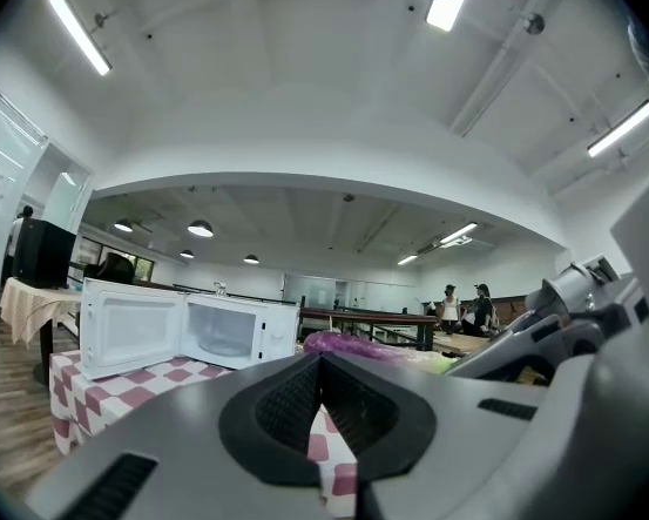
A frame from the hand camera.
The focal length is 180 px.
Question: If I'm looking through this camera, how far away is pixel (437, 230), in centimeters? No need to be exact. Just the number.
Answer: 382

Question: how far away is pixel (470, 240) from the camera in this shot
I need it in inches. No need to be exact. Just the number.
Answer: 137

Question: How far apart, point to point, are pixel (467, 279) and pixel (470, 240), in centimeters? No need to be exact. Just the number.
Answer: 119

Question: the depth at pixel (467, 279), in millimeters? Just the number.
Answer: 4002

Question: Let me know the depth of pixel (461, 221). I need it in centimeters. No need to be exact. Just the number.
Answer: 331

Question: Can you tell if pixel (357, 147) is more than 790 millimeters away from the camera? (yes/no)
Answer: yes

